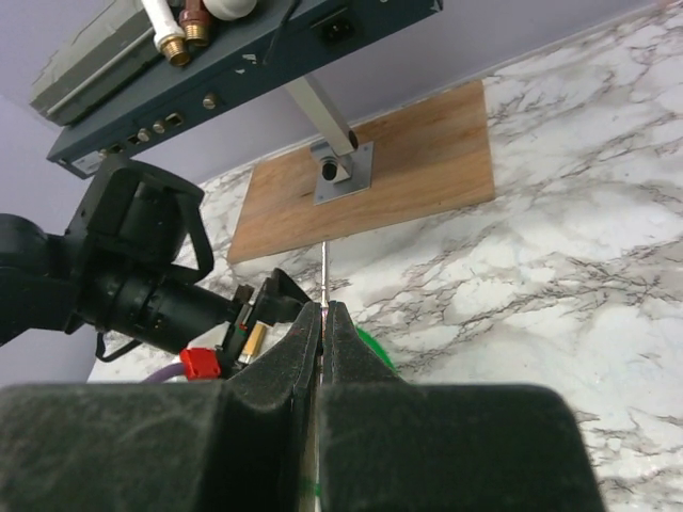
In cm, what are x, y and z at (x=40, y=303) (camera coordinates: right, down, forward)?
(-18.7, 2.8, 25.5)

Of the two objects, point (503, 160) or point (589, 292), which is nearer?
point (589, 292)

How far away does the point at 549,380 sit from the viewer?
14.77 inches

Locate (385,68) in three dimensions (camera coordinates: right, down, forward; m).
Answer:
(0.066, -0.302, 0.665)

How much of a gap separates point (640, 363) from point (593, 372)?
3.6cm

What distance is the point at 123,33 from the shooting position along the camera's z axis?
383 mm

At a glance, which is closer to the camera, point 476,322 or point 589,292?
point 589,292

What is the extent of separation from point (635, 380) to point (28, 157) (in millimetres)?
1015

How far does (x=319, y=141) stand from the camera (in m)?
0.615

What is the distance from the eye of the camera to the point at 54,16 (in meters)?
0.642

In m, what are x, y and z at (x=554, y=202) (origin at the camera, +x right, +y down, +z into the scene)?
(0.234, -0.062, 0.463)

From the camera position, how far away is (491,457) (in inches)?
1.20

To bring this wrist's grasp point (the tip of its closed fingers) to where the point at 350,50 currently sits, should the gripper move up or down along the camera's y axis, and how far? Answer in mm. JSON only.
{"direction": "up", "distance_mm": 173}

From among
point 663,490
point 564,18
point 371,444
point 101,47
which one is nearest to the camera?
point 371,444

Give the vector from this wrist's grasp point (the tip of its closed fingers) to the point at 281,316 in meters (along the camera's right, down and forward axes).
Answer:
(-0.040, 0.022, 0.155)

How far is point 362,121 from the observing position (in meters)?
0.729

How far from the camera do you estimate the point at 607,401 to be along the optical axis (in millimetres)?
344

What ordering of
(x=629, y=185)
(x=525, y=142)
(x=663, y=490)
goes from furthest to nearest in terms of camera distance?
(x=525, y=142) → (x=629, y=185) → (x=663, y=490)

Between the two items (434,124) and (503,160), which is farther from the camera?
(434,124)

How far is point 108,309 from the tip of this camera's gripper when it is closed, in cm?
21.2

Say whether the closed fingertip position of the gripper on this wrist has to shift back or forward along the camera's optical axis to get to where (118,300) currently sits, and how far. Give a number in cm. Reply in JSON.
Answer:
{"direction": "forward", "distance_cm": 14.2}

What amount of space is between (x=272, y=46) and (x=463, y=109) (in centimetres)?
38.6

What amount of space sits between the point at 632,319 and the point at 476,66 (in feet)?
1.460

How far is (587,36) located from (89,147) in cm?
64.2

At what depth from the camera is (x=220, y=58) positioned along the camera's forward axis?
1.074ft

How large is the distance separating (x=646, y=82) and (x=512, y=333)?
340mm

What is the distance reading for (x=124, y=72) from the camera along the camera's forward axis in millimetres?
412
